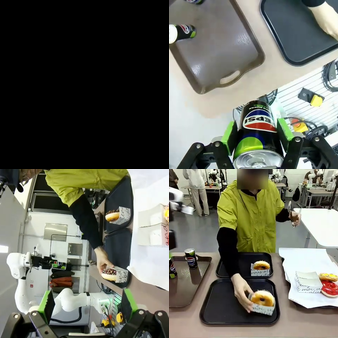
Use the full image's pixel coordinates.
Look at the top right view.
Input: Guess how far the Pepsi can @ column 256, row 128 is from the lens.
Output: Its depth is about 12.0 cm.
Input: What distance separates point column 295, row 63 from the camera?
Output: I'd say 41.0 cm.
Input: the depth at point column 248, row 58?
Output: Roughly 41.2 cm.
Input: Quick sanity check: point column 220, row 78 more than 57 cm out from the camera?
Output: no
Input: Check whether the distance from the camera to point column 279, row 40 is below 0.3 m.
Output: no
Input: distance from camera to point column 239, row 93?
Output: 46.7 cm.
